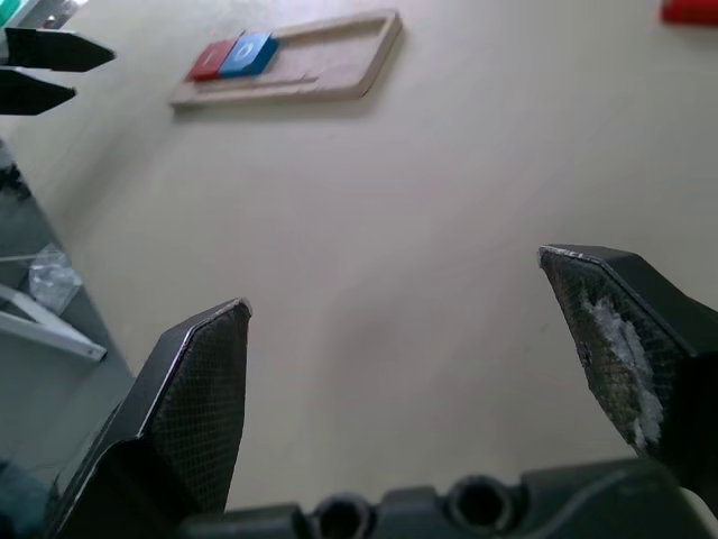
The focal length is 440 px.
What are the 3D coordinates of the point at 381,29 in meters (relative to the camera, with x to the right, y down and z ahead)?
(0.015, -0.126, 0.232)

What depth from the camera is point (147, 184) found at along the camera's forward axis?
0.261 metres

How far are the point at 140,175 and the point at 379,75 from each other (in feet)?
0.514

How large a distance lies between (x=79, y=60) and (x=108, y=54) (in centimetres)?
2.2

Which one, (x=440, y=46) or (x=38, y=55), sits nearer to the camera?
(x=440, y=46)

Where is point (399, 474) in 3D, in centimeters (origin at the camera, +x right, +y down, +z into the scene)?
(1.3, 5.6, 12.0)

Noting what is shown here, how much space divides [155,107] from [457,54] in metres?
0.217

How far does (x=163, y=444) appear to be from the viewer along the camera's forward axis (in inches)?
2.43

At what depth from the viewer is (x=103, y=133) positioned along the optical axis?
1.063ft

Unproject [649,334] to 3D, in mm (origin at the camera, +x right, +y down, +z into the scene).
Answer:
(43, 9, 64)

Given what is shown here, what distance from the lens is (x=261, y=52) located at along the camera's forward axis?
27.4 centimetres

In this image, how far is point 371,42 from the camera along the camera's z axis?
0.233 meters

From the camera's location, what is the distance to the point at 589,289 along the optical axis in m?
0.080

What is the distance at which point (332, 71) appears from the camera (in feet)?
0.761

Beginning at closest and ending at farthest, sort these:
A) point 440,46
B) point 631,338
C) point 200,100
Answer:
point 631,338
point 440,46
point 200,100

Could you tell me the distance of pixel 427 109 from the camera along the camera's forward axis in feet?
0.636

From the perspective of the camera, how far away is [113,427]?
6.1 cm

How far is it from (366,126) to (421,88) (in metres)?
0.031

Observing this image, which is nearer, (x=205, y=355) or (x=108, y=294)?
(x=205, y=355)

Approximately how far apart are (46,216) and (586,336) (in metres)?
0.331

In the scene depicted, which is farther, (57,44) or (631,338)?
(57,44)

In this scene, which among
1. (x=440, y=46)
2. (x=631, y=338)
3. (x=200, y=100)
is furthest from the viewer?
(x=200, y=100)

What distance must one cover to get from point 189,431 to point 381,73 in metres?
0.199
